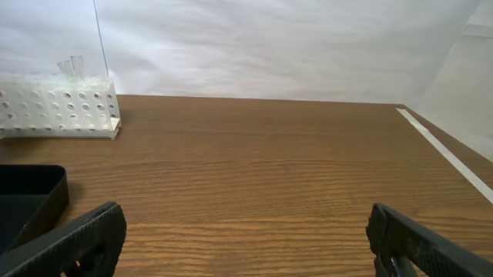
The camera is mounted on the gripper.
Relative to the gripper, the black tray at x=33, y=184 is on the left.
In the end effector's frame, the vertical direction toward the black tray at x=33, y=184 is down.
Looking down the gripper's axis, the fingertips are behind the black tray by 17 cm.
